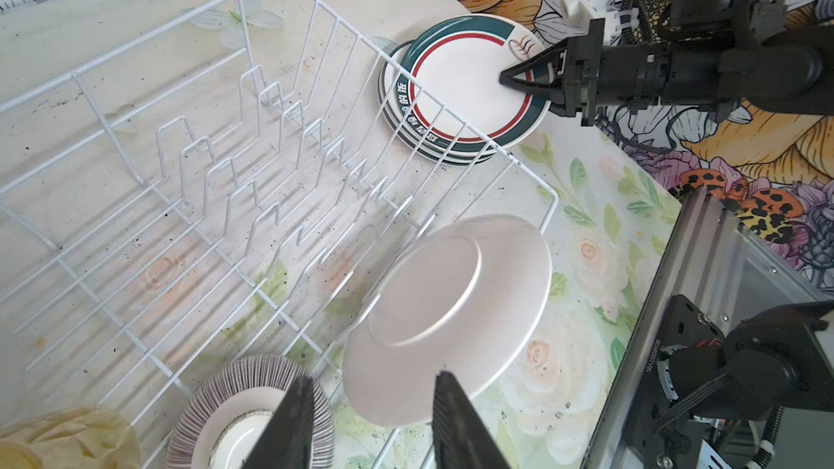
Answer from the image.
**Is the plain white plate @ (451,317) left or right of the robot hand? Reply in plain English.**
The plain white plate @ (451,317) is positioned to the gripper's right.

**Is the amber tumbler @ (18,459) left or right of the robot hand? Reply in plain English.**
The amber tumbler @ (18,459) is positioned to the gripper's left.

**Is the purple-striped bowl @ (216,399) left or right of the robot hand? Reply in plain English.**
The purple-striped bowl @ (216,399) is positioned to the gripper's left.

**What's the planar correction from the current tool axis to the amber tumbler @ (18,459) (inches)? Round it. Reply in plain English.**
To center the amber tumbler @ (18,459) on the tool axis, the gripper moves 6 in left and 3 in down.

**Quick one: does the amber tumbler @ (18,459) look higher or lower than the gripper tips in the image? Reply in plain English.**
In the image, the amber tumbler @ (18,459) appears lower than the gripper tips.

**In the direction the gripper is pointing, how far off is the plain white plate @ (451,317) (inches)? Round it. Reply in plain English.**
Along the tool axis, the plain white plate @ (451,317) sits beyond the tool tip by 4 in.

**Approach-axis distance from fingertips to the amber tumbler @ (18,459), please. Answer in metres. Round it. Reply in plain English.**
Along the gripper's pointing direction, the amber tumbler @ (18,459) lies ahead of the fingertips by 0.03 m.

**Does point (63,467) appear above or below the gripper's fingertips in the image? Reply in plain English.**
In the image, point (63,467) is below the gripper's fingertips.

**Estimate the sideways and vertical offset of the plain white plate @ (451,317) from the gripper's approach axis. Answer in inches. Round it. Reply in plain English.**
To line the gripper up with the plain white plate @ (451,317) in its own frame, it should move 2 in right and 3 in down.

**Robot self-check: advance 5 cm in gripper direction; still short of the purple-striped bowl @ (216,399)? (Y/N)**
Y

